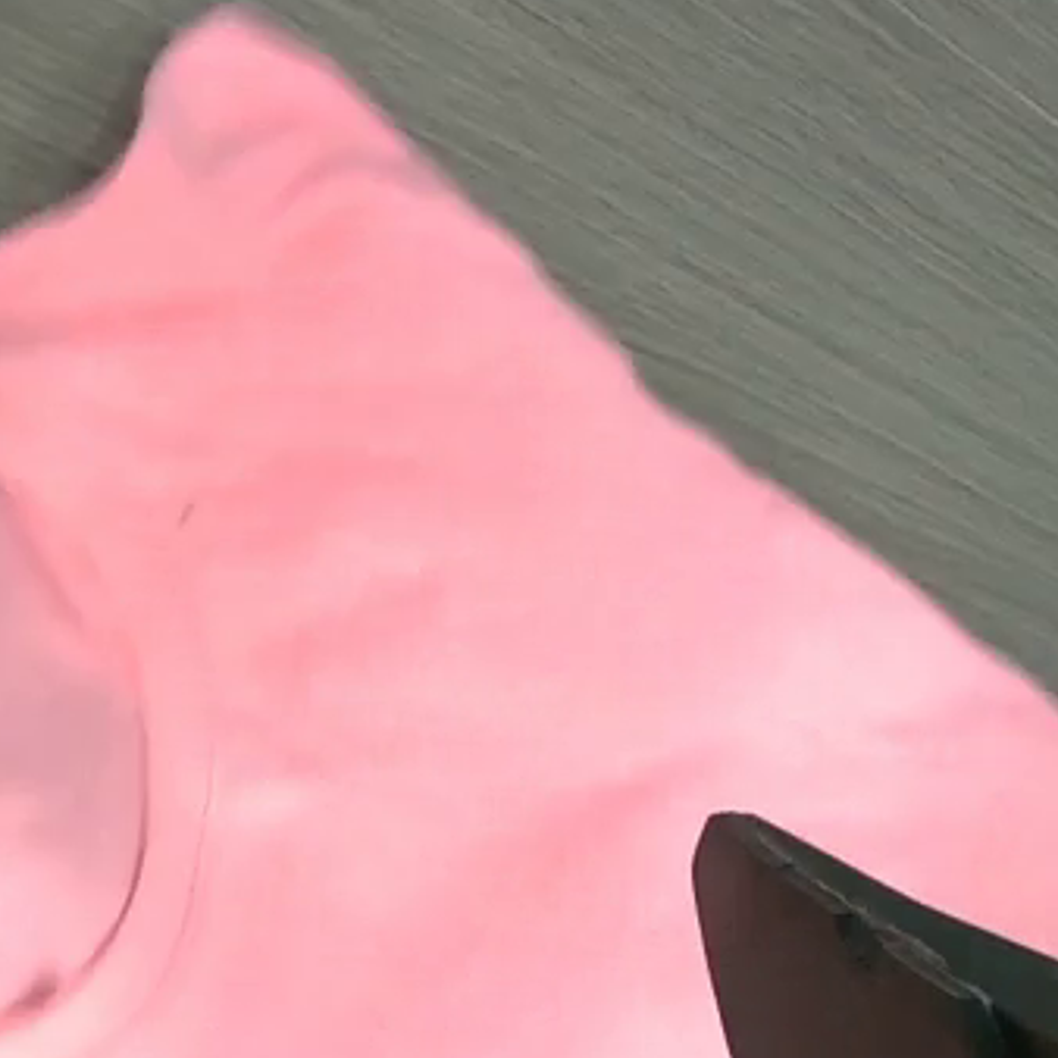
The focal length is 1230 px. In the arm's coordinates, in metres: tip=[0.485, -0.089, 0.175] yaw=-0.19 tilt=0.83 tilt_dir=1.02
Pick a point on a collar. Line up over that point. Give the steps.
Collar: at (136, 837)
Spot straight below the gripper: (113, 692)
Offset right in the image: about 0.005 m
Offset up in the image: about -0.036 m
Image right, in the arm's axes = (cos(yaw), sin(yaw)) = (cos(-0.19), sin(-0.19)) = (0.982, -0.189)
Image up, in the arm's axes = (-sin(yaw), cos(yaw)) = (0.189, 0.982)
Move = offset right * image right + offset up * image up = 0.005 * (0.982, -0.189) + (-0.036) * (0.189, 0.982) = (-0.002, -0.036) m
Goal = tip + move = (0.485, -0.089) + (-0.002, -0.036) = (0.483, -0.125) m
Distance to move = sqrt((-0.002)^2 + (-0.036)^2) = 0.036 m
Lined up to begin with (within 0.02 m)? 0.036 >= 0.02, so no
